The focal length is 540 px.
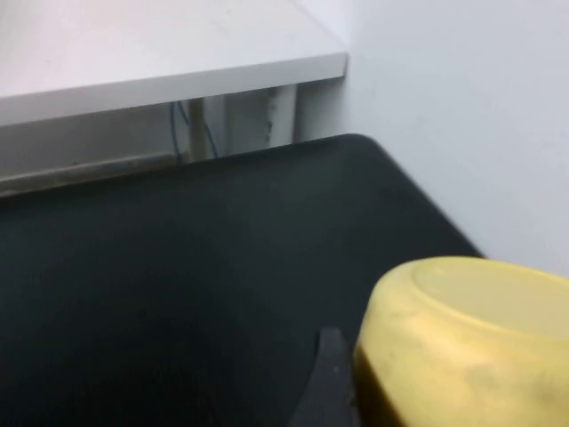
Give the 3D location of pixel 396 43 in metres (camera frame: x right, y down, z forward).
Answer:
(0.117, -0.174, 0.528)

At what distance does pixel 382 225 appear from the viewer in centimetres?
51.3

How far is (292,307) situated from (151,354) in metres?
0.11

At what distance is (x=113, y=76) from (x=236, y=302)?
33.2 centimetres

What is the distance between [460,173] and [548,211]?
0.10 metres

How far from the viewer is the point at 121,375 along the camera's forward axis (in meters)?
0.38

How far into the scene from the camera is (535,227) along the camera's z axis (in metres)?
0.41

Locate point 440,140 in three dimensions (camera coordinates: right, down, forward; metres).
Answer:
(0.150, -0.075, 0.498)

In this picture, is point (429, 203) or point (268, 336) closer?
point (268, 336)

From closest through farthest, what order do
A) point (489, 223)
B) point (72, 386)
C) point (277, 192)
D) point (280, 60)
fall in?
point (72, 386)
point (489, 223)
point (277, 192)
point (280, 60)

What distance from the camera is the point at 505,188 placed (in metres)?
0.43

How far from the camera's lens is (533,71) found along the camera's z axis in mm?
385

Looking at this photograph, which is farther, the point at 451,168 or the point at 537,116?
the point at 451,168

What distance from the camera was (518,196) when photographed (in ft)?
1.39

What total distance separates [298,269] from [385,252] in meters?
0.08

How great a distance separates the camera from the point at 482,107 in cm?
43.9

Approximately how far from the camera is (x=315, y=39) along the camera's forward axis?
27.42 inches

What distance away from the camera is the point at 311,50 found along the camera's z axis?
2.213 feet

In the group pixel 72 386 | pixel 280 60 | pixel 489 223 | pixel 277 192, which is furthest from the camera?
pixel 280 60

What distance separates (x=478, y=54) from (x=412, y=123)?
0.11 meters

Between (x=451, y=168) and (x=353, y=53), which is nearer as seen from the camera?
(x=451, y=168)

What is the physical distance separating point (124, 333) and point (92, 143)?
4.202 ft

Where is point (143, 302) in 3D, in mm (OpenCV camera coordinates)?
(-106, 65, 427)
